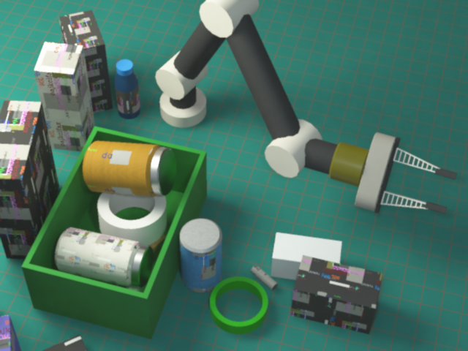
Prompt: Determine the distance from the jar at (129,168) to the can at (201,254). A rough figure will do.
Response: 0.2 m

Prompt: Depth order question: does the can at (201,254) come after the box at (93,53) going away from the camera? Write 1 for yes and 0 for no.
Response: 0

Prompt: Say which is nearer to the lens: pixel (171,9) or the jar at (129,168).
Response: the jar at (129,168)

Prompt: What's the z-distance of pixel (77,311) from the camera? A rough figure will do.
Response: 1.4 m

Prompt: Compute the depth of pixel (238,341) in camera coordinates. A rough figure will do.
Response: 1.4 m

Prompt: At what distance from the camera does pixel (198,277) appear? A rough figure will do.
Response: 1.5 m

